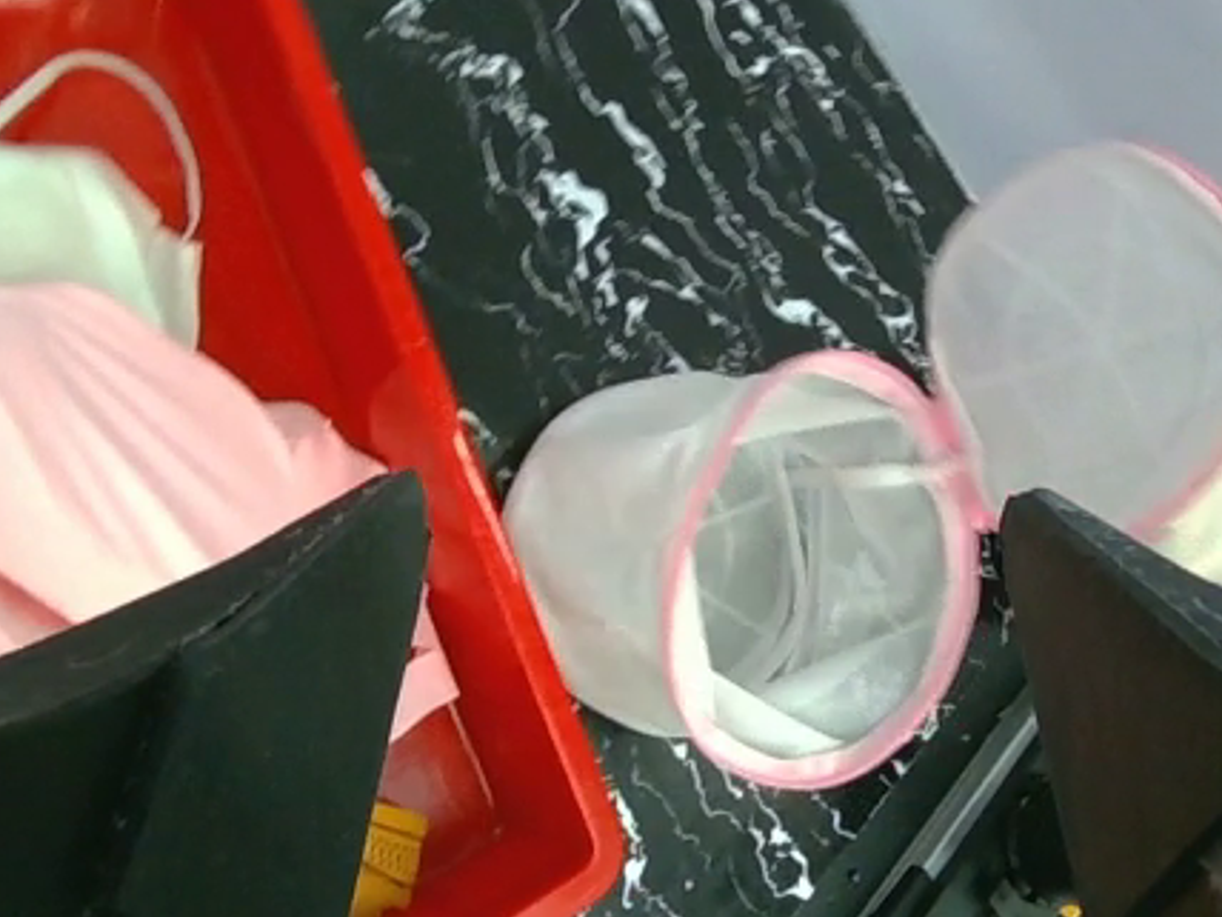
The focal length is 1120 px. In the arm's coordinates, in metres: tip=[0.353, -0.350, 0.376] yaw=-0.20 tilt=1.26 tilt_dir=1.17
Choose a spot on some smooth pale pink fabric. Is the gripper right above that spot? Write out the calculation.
Smooth pale pink fabric: pixel (41, 464)
Where the gripper would land: (233, 662)
Gap right in the image ≈ -0.080 m
Gap up in the image ≈ 0.040 m
Image right, in the arm's axes = (cos(yaw), sin(yaw)) = (cos(-0.20), sin(-0.20)) = (0.980, -0.199)
Image up, in the arm's axes = (-sin(yaw), cos(yaw)) = (0.199, 0.980)
Move = gap right × image right + gap up × image up = -0.080 × (0.980, -0.199) + 0.040 × (0.199, 0.980) = (-0.070, 0.055) m
Target = tip + move = (0.353, -0.350) + (-0.070, 0.055) = (0.283, -0.295) m
Distance to move = √((-0.070)² + 0.055²) = 0.089 m
Lined up (within 0.02 m)? 0.089 ≥ 0.02, so no
